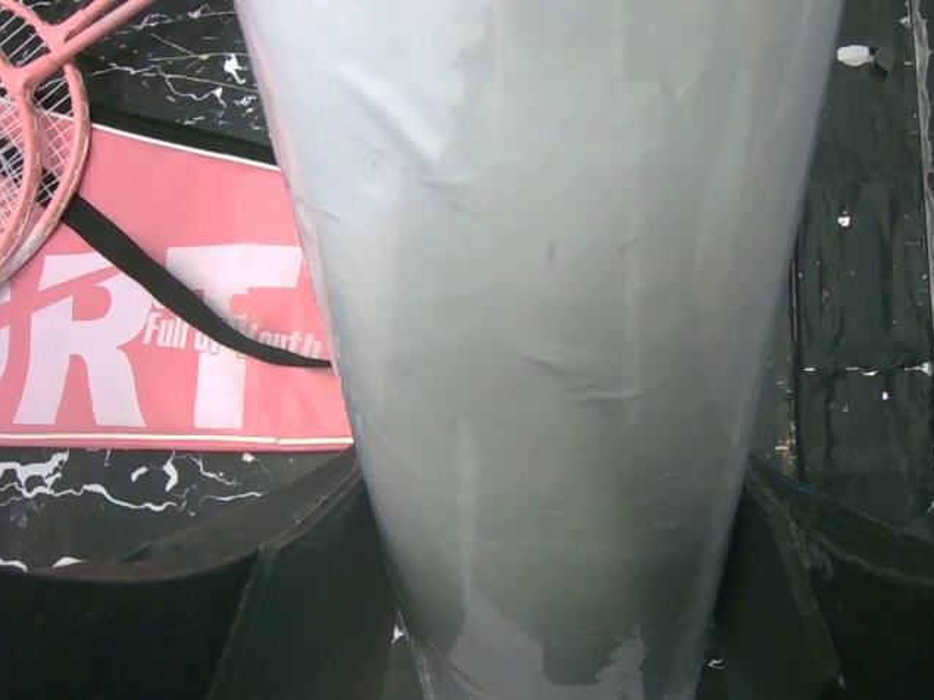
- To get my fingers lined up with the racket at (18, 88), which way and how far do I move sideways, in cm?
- left: 32.2cm
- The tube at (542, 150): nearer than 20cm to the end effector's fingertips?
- yes
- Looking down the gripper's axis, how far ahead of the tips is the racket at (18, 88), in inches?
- approximately 10.9in
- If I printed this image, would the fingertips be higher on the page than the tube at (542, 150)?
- no
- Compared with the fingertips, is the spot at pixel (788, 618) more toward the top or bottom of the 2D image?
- bottom
